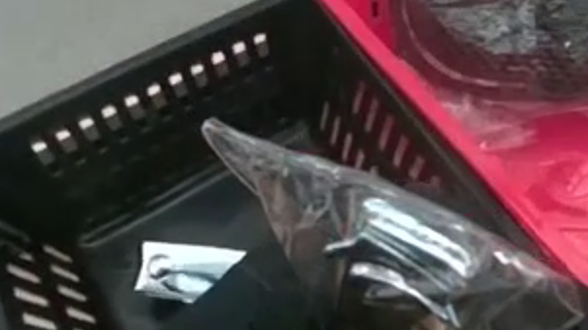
Operator: The spot at pixel (518, 270) or the spot at pixel (161, 139): which one is farther away from the camera?
Robot: The spot at pixel (161, 139) is more distant.
Operator: Depth estimate for the black tray at pixel (112, 163), please.
Robot: 193 millimeters.
Operator: Can you tell how far the spot at pixel (116, 256) is from the camera?
Robot: 202 millimeters, roughly.
Operator: Tell me how far into the scene the spot at pixel (583, 198) sits, measured from the camera.
Robot: 197 millimeters.
Operator: how far away is the spot at pixel (247, 98) from the black tray at pixel (112, 163)
Robot: roughly 45 millimeters
Operator: The spot at pixel (71, 123) is how far from the camera?
Robot: I'd say 177 millimeters.
Operator: So how far away from us is the spot at pixel (247, 98) in this picture?
Robot: It's 202 millimeters away.
Operator: Tell me the distance from the camera to the spot at pixel (372, 116).
Robot: It's 177 millimeters away.
